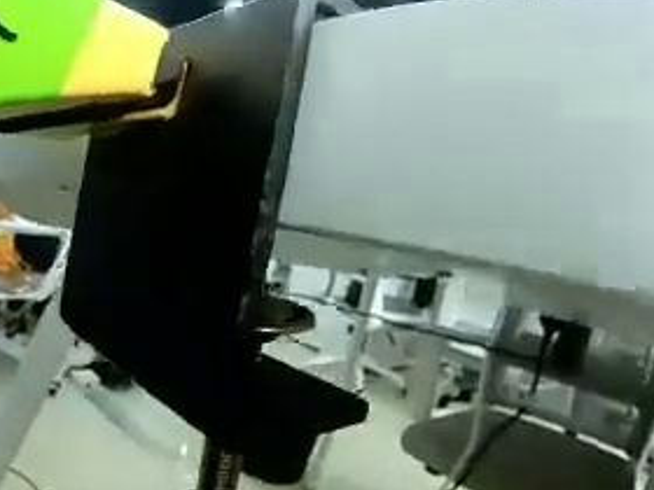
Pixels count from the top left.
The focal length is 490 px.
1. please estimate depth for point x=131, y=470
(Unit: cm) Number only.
119.3
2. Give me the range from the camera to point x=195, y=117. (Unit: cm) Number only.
6.1
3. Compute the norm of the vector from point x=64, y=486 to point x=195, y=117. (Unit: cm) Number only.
128.3
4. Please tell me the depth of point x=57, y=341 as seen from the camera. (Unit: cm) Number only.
61.8
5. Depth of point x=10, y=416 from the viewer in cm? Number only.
60.2
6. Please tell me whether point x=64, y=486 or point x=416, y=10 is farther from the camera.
point x=64, y=486
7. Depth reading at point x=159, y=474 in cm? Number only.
121.9
